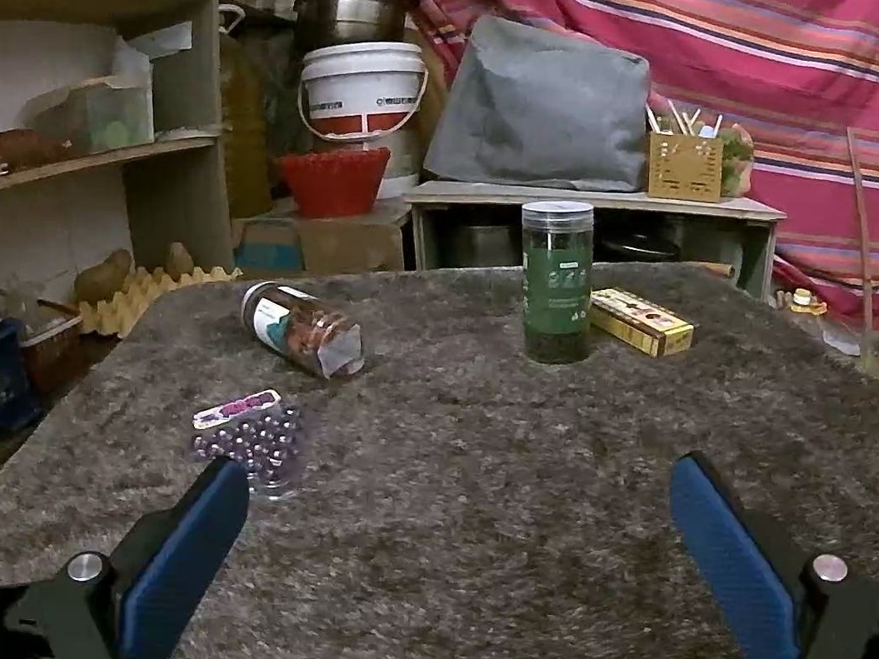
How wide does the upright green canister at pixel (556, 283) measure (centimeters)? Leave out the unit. 5.5
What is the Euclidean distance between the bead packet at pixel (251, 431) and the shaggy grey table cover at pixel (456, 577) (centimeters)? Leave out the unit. 17.5
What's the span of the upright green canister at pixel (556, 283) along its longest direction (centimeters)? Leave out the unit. 13.3
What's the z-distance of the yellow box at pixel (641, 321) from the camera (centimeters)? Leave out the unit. 44.5
